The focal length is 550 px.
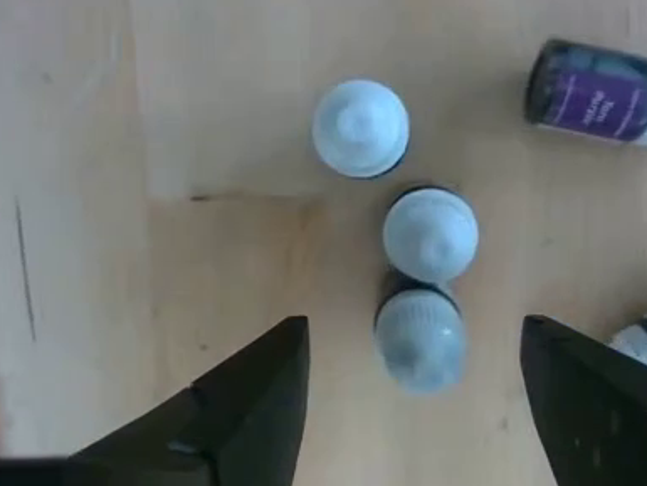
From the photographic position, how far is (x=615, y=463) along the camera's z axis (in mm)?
73

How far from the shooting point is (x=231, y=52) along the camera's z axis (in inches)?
5.21

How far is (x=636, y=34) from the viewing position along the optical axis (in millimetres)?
120

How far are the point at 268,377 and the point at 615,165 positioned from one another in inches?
3.86

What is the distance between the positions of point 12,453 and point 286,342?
0.354ft

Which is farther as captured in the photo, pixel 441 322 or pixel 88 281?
pixel 88 281

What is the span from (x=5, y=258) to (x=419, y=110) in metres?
0.11

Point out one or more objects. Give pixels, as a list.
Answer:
- food coloring bottles (420, 281)

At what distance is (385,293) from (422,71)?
0.177ft

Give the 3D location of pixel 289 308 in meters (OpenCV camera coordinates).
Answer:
(-0.008, 0.017, 0.139)

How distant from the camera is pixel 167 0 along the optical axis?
133 mm

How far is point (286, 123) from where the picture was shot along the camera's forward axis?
133 millimetres

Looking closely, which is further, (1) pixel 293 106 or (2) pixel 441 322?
(1) pixel 293 106

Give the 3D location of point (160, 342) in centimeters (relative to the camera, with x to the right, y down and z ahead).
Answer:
(-4.2, 2.6, 14.5)

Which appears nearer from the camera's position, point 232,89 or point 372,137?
point 372,137

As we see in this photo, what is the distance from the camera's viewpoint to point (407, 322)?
0.10 m

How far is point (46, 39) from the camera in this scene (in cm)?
13.7

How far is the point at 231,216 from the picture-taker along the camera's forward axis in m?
0.14
